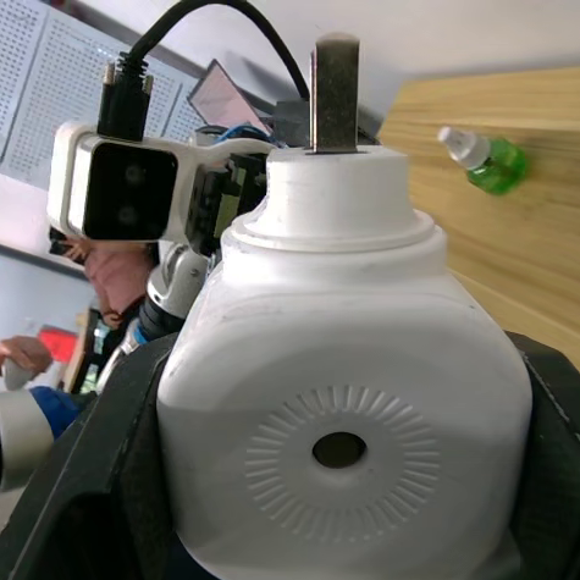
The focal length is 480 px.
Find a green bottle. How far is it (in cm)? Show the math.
Position in the image: (496, 164)
Endpoints: (468, 180), (489, 138)
Size in the image = √((489 − 468)² + (180 − 138)²) = 47 px
Actual size ≈ 3.8 cm
Distance from the camera = focal length × actual size / size in the image = 480 × 3.8 / 47 = 38.8 cm
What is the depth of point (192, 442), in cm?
6.9
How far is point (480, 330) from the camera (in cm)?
6.6
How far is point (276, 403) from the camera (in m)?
0.068
